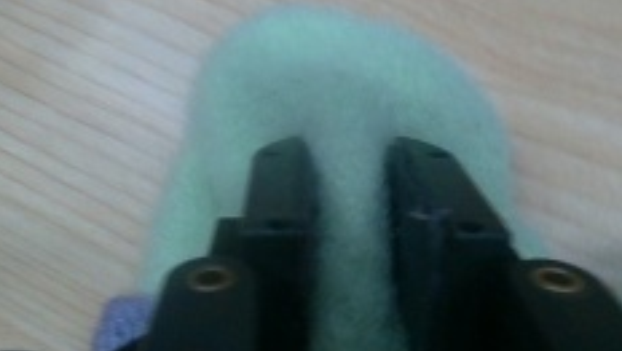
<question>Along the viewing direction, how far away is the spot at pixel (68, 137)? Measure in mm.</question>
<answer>133 mm.</answer>
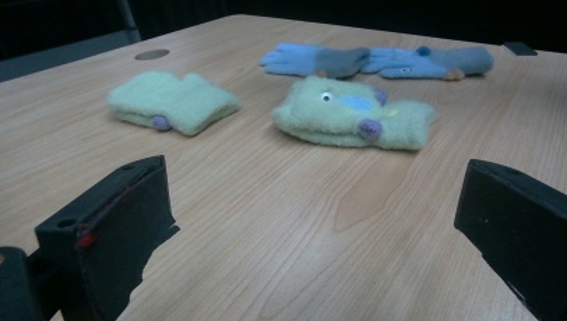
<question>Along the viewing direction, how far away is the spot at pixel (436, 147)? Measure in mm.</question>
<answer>216 mm.</answer>
